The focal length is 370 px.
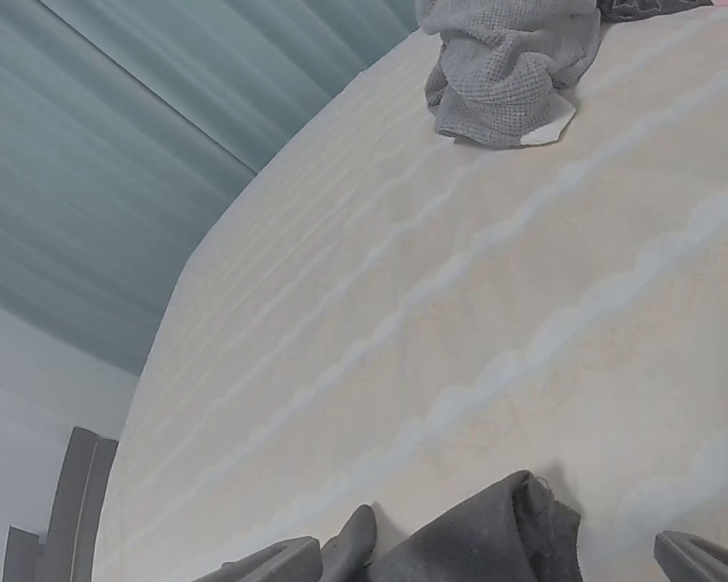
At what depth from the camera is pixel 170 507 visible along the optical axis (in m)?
0.36

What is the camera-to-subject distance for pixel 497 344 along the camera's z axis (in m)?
0.15

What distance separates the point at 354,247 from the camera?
1.048 feet

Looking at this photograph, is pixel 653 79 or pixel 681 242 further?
pixel 653 79

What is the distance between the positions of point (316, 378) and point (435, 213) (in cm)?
13.9

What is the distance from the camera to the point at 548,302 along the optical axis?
0.475 ft

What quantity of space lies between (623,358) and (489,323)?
6.6cm

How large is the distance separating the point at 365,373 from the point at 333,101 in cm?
98.4

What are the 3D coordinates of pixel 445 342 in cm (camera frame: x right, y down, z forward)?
(4.0, 2.5, 17.8)

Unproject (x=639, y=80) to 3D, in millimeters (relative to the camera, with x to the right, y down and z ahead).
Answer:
(165, -149, 184)

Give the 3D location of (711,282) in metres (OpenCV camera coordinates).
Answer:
(0.121, -0.009, 0.094)

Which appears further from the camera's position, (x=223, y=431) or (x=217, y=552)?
(x=223, y=431)

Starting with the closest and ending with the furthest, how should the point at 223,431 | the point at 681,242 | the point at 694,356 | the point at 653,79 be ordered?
the point at 694,356
the point at 681,242
the point at 653,79
the point at 223,431

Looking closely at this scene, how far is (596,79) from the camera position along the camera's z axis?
0.22 meters

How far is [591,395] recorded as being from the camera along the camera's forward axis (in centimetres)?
10.9

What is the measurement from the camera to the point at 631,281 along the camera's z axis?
0.12 meters

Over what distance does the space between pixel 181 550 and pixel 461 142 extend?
446 mm

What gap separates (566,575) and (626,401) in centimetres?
6.2

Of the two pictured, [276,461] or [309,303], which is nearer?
[276,461]

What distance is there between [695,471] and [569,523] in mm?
44

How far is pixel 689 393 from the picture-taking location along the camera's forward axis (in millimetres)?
83

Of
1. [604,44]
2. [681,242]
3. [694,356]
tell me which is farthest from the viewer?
[604,44]

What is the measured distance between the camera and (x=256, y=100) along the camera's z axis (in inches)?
52.64
